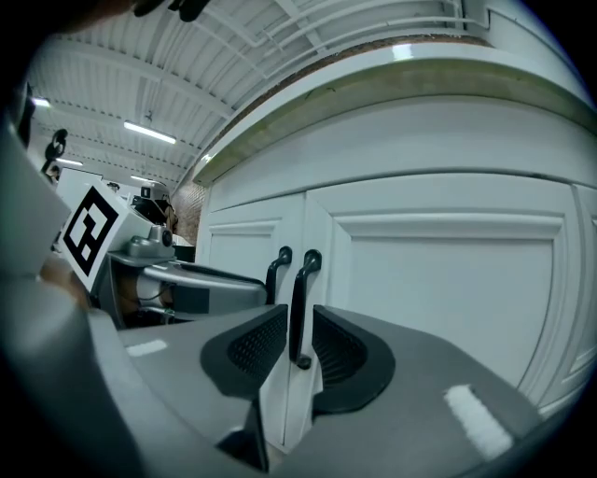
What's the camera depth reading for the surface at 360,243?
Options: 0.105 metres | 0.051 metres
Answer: 0.105 metres
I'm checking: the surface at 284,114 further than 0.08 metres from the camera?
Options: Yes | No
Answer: Yes
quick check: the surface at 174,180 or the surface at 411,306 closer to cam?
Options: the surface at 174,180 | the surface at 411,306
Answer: the surface at 411,306
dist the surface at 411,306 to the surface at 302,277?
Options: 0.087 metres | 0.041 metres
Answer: 0.087 metres
